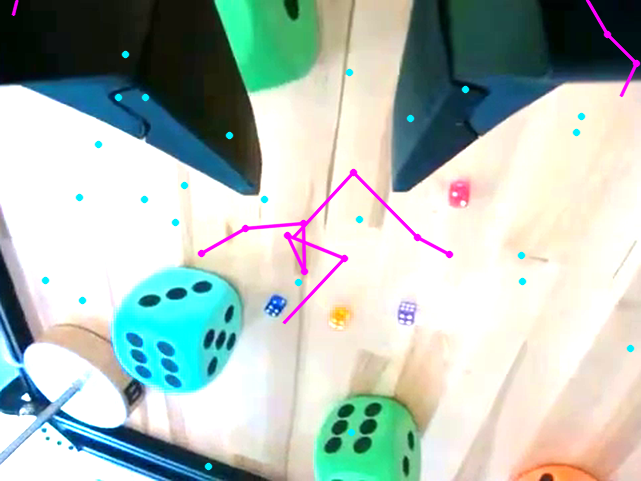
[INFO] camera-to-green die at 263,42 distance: 215 mm
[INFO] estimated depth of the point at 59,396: 526 mm
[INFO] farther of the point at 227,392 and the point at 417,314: The point at 227,392
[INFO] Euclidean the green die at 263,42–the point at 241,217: 175 mm
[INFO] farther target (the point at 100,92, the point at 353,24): The point at 353,24
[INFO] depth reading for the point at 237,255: 391 mm
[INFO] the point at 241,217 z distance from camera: 368 mm
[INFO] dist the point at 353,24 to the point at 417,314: 223 mm
